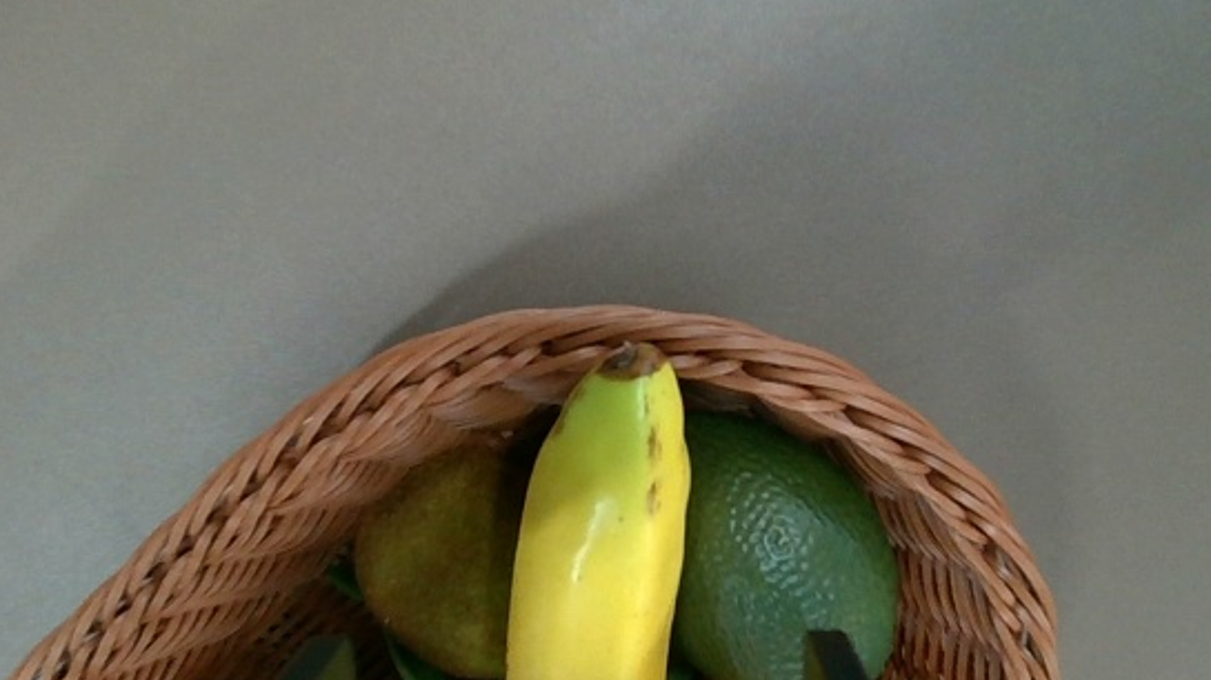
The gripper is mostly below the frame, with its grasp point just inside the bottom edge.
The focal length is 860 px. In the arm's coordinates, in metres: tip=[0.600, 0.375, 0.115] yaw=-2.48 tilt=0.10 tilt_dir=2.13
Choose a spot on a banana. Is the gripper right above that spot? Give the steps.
Banana: pixel (596, 650)
Where the gripper would land: (588, 584)
Gap right in the picture ≈ 0.002 m
Gap up in the picture ≈ -0.017 m
Picture right, in the arm's axes = (cos(yaw), sin(yaw)) = (cos(-2.48), sin(-2.48)) = (-0.789, -0.614)
Picture up, in the arm's axes = (-sin(yaw), cos(yaw)) = (0.614, -0.789)
Move = gap right · picture right + gap up · picture up = 0.002 · (-0.789, -0.614) + (-0.017) · (0.614, -0.789) = (-0.012, 0.012) m
New position = tip + move = (0.600, 0.375) + (-0.012, 0.012) = (0.588, 0.387) m
Distance to move = √((-0.012)² + 0.012²) = 0.017 m
Lined up (within 0.02 m)? 0.017 < 0.02, so yes
